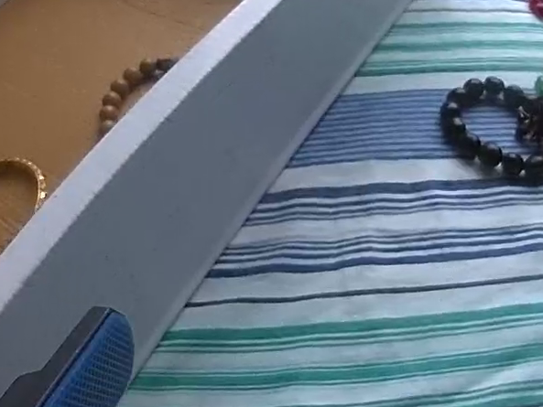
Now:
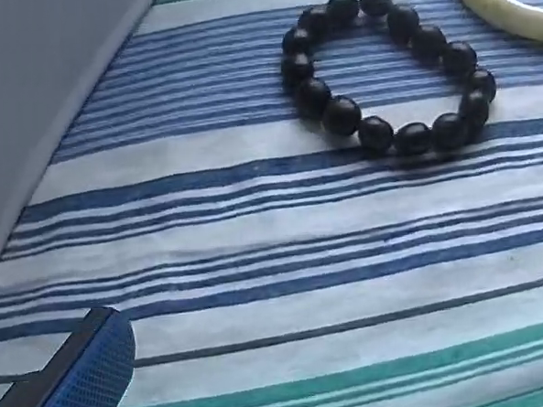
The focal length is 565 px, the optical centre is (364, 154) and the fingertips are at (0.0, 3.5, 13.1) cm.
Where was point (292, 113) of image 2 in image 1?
[454, 154]
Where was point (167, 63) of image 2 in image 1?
[366, 115]
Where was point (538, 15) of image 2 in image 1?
out of view
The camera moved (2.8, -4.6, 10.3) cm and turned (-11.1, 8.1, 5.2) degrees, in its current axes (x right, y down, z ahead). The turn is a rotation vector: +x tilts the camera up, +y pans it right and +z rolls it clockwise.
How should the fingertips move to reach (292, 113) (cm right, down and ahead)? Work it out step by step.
In image 1: (454, 154)
Lens distortion: small
With the camera's turn undone = (454, 154) rotated by (11.1, -8.1, -5.2) degrees = (369, 39)
Disparity in x = 369 - 292 = 77 px
Pixels from centre = 369 - 364 = 5 px
Depth = (focal length · move right - pixels from centre · move ahead) / disparity = (565 · 2.8 - 5 · 10.3) / 77 = (1582 - 51.5) / 77 = 1530.5 / 77 = 19.9 cm
Right of the camera = (x - centre x) · depth / focal length = (292 - 364) · 19.9 / 565 = -2.5 cm
Down from the camera = (y - centre y) · depth / focal length = (113 - 154) · 19.9 / 565 = -1.4 cm
Offset = (right, down, depth) - fingertips = (-2.5, -1.4, 19.9) - (0.0, 3.5, 13.1) = (-2.5, -4.9, 6.8) cm
Between the fingers? no
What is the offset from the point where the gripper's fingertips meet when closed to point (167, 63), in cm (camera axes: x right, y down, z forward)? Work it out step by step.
In image 1: (366, 115)
Lens distortion: too large to triangulate
Depth ≈ 20.6 cm
Right of the camera ≈ -7.6 cm
Down from the camera ≈ -3.5 cm
Offset = (right, down, depth) - fingertips = (-7.6, -3.5, 20.6) - (0.0, 3.5, 13.1) = (-7.6, -7.0, 7.5) cm
Between the fingers? no
